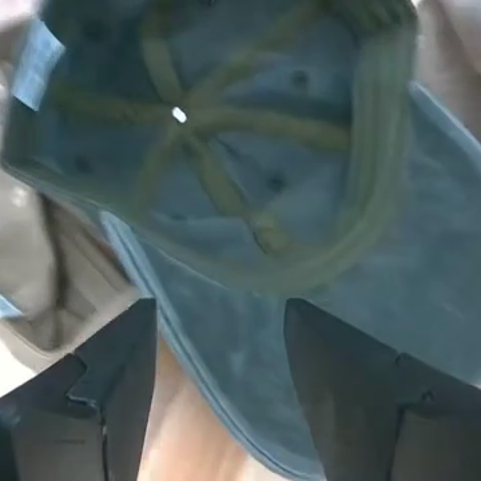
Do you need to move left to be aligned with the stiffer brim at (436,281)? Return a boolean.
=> False
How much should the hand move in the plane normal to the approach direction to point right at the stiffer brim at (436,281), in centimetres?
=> 10.4 centimetres right; 2.7 centimetres down
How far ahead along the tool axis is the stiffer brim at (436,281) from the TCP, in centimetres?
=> Roughly 8.1 centimetres
